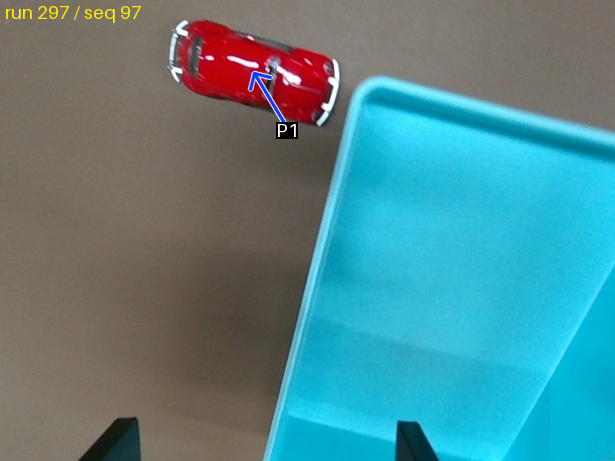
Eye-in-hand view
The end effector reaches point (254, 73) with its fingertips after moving 0.7 inches left, 6.8 inches up and 5.4 inches forward.
